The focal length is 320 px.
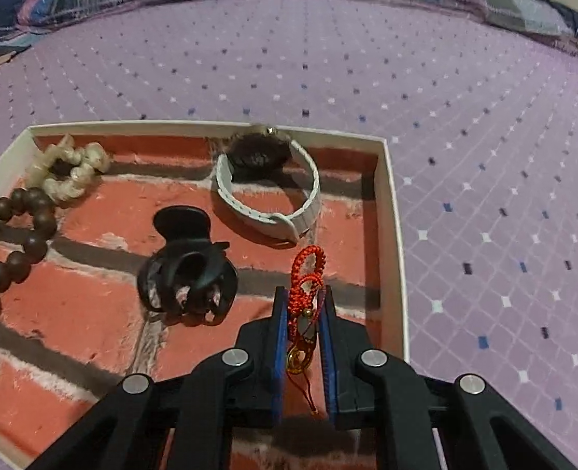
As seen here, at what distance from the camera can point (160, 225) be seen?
154 mm

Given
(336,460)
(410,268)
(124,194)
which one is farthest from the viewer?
(124,194)

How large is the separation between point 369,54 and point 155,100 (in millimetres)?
287

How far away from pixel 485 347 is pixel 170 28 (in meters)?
0.65

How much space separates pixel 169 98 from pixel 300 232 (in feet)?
0.72

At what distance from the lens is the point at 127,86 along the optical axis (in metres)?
0.32

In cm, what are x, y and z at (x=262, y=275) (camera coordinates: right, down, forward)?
(-1.5, 2.3, 18.0)

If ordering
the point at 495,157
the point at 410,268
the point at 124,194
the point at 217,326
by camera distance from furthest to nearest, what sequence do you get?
the point at 495,157 > the point at 124,194 > the point at 410,268 > the point at 217,326

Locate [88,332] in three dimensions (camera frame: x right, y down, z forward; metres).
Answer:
(-0.115, 0.057, 0.152)

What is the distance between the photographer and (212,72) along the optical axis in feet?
1.08

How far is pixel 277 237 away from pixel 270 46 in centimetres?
32.2

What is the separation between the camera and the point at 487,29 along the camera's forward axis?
23.48 inches

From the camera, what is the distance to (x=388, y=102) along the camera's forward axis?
29.7 centimetres

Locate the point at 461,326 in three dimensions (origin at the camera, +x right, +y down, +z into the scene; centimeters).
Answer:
(9.9, 5.4, 16.1)

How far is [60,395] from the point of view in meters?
0.13

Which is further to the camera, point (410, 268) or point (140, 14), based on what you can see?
point (140, 14)

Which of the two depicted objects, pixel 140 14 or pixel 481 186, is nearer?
pixel 481 186

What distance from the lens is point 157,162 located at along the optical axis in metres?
0.24

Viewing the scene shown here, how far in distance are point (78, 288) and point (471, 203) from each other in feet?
0.93

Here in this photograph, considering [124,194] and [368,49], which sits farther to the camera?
[368,49]

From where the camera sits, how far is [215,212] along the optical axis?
207 millimetres

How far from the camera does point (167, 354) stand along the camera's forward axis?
0.491 feet

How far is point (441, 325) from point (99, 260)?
0.696 ft
